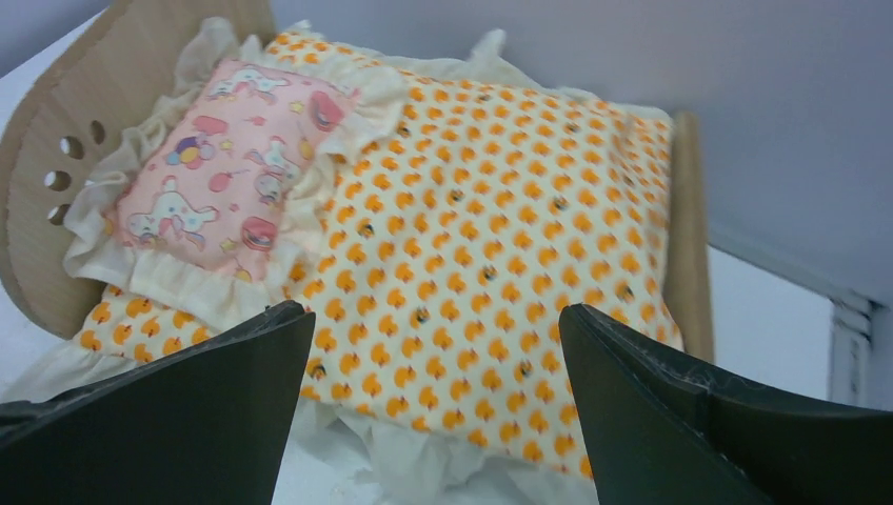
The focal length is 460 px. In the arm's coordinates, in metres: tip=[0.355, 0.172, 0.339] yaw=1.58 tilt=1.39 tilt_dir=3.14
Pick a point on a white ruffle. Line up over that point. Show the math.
White ruffle: at (221, 299)
Going straight down, the gripper lands at: (415, 421)
Error right in the image ≈ -0.141 m
Error up in the image ≈ 0.073 m
Image right, in the arm's axes = (cos(yaw), sin(yaw)) = (cos(1.58), sin(1.58)) = (-0.009, 1.000)
Image up, in the arm's axes = (-sin(yaw), cos(yaw)) = (-1.000, -0.009)
Move = error right · image right + error up · image up = -0.141 · (-0.009, 1.000) + 0.073 · (-1.000, -0.009) = (-0.072, -0.142) m
Target = tip + move = (0.355, 0.172) + (-0.072, -0.142) = (0.283, 0.030) m
Distance to move = √((-0.072)² + (-0.142)²) = 0.159 m
Lined up before moving (within 0.02 m)? 0.159 ≥ 0.02, so no
